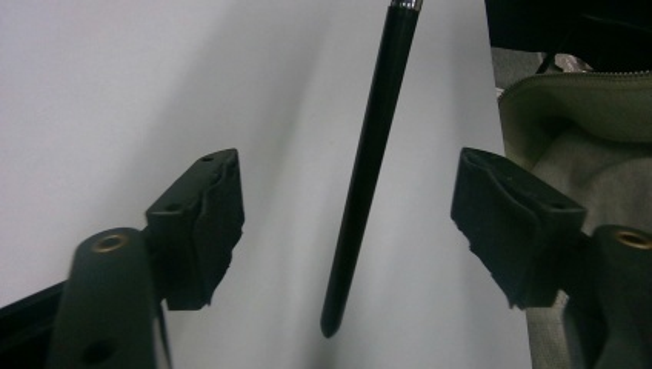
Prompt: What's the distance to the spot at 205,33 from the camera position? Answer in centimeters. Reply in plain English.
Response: The spot at 205,33 has a depth from the camera of 26.1 centimetres.

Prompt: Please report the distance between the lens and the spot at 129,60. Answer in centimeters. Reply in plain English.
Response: The spot at 129,60 appears at a camera distance of 23.3 centimetres.

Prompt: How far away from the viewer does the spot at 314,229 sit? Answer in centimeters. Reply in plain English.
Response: Along the camera's viewing axis, the spot at 314,229 is 18.1 centimetres out.

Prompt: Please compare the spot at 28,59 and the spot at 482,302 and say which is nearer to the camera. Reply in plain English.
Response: In the depth comparison of the spot at 28,59 and the spot at 482,302, the closer one is the spot at 482,302.

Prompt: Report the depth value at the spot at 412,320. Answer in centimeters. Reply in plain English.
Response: The estimated depth of the spot at 412,320 from the camera is 16.2 centimetres.

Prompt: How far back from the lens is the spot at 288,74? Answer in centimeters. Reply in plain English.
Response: The camera is separated from the spot at 288,74 by 24.7 centimetres.

